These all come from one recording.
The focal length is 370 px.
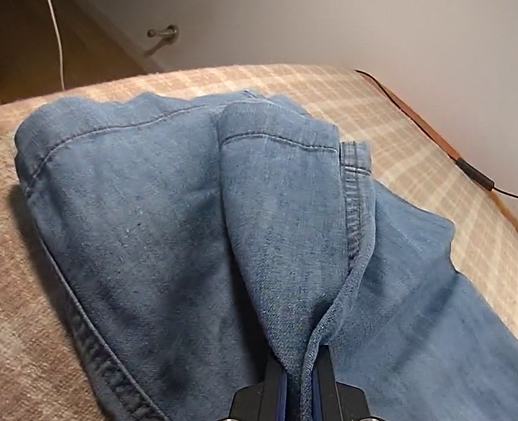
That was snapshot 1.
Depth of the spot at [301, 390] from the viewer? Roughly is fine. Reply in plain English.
The z-distance from the camera to the spot at [301, 390] is 0.10 meters.
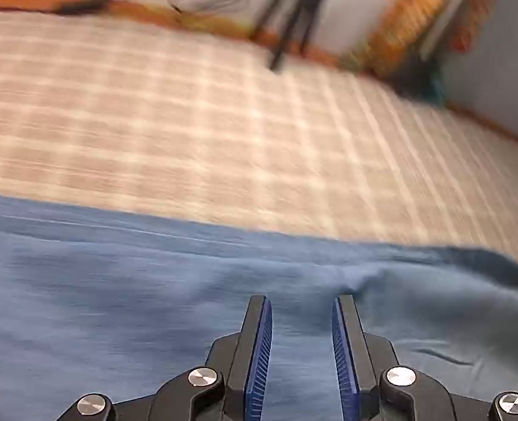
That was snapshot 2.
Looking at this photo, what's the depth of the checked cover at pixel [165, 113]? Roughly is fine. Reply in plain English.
Along the camera's viewing axis, the checked cover at pixel [165, 113] is 0.29 meters out.
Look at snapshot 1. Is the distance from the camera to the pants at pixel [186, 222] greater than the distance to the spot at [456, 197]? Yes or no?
No
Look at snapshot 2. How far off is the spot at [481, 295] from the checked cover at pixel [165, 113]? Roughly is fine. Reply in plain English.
In the real scene, the checked cover at pixel [165, 113] and the spot at [481, 295] are separated by 0.29 meters, point to point.
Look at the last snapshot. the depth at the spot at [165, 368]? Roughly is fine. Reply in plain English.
The spot at [165, 368] appears at a camera distance of 0.16 meters.
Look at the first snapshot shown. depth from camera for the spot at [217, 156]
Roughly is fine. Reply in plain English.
From the look of it, the spot at [217, 156] is 0.18 meters from the camera.
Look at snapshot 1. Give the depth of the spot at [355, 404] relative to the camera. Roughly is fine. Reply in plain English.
The spot at [355, 404] sits 0.08 meters from the camera.
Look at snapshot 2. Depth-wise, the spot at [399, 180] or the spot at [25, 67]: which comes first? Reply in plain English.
In the depth comparison of the spot at [399, 180] and the spot at [25, 67], the closer one is the spot at [25, 67].
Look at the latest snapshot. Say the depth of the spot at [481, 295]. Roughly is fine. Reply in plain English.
The camera depth at the spot at [481, 295] is 0.24 meters.
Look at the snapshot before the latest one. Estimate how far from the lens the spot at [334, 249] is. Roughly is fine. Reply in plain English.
The distance from the camera to the spot at [334, 249] is 0.14 meters.
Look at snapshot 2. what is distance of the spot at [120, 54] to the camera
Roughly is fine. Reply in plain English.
In camera coordinates, the spot at [120, 54] has a depth of 0.32 meters.
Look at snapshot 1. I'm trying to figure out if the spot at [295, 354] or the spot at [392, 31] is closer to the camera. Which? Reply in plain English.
Between the spot at [295, 354] and the spot at [392, 31], the one more in the foreground is the spot at [295, 354].
